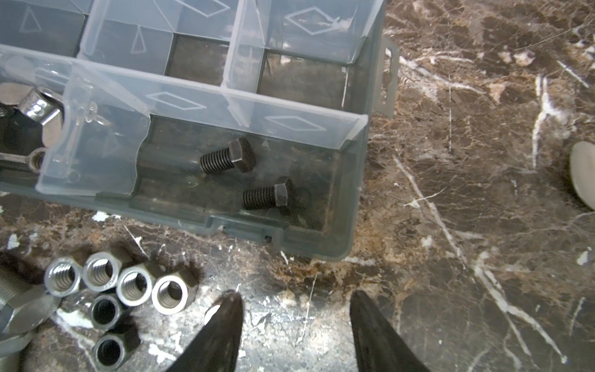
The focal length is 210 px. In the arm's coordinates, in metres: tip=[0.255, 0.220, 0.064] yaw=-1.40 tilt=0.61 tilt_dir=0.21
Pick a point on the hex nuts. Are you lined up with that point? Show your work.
Hex nuts: pixel (135, 287)
Spot straight below the gripper: (297, 271)
Gap right in the picture ≈ -0.112 m
Gap up in the picture ≈ -0.009 m
Picture right, in the arm's axes = (cos(yaw), sin(yaw)) = (cos(-1.40), sin(-1.40)) = (0.170, -0.985)
Picture up, in the arm's axes = (-sin(yaw), cos(yaw)) = (0.985, 0.170)
Move = gap right × picture right + gap up × picture up = -0.112 × (0.170, -0.985) + (-0.009) × (0.985, 0.170) = (-0.028, 0.109) m
Target = tip + move = (0.255, 0.220) + (-0.028, 0.109) = (0.227, 0.329) m
Distance to move = √((-0.028)² + 0.109²) = 0.113 m
Lined up (within 0.02 m)? 0.113 ≥ 0.02, so no
